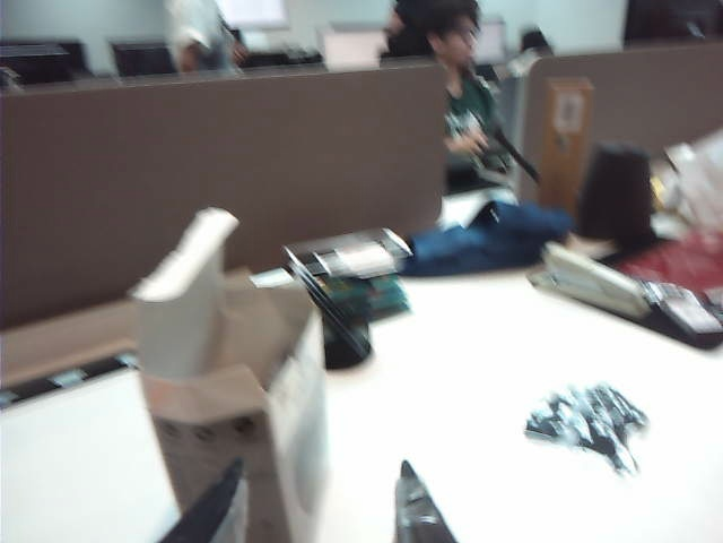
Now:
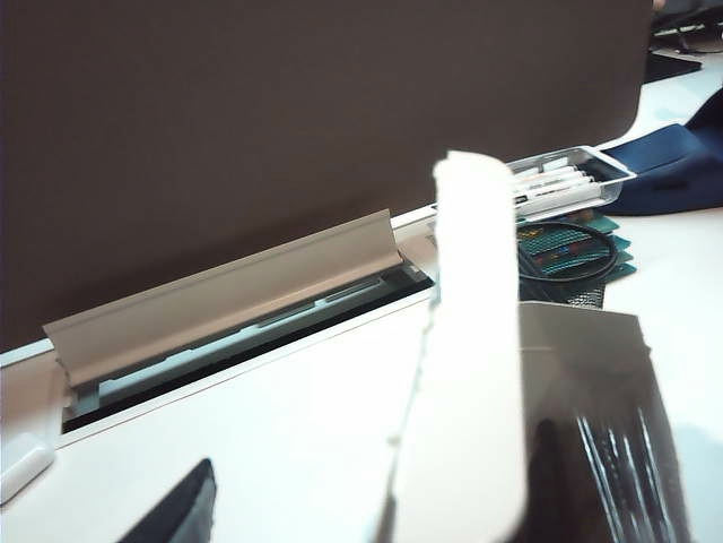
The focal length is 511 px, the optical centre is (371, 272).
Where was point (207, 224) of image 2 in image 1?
[105, 270]
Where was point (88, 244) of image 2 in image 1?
[8, 279]
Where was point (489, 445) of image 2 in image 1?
[176, 276]
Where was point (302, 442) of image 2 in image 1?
hidden
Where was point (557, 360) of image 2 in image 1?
[278, 313]
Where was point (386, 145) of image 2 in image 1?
[251, 222]
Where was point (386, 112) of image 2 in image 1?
[251, 199]
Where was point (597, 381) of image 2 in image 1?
[296, 323]
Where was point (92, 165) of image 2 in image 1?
[21, 221]
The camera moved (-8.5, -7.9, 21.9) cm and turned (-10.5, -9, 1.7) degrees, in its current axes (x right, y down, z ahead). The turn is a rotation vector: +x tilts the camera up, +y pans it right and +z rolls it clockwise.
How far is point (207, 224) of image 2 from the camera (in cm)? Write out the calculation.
In image 1: (105, 270)
Lens distortion: small
With the camera's turn undone = (105, 270) rotated by (10.5, 9, -1.7) degrees = (196, 185)
Parallax in y = 185 - 224 = -39 px
Pixels from centre = 185 - 272 = -87 px
Depth = (focal length * move down - pixels from centre * move ahead) / parallax = (511 * (-7.9) - (-87) * 21.9) / (-39) = (-4036.9 - (-1905.3)) / (-39) = -2131.6 / (-39) = 54.7 cm
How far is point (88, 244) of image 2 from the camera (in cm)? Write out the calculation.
In image 1: (8, 279)
Lens distortion: small
With the camera's turn undone = (8, 279) rotated by (10.5, 9, -1.7) degrees = (113, 197)
Parallax in y = 197 - 244 = -47 px
Pixels from centre = 197 - 272 = -75 px
Depth = (focal length * move down - pixels from centre * move ahead) / parallax = (511 * (-7.9) - (-75) * 21.9) / (-47) = (-4036.9 - (-1642.5)) / (-47) = -2394.4 / (-47) = 50.9 cm
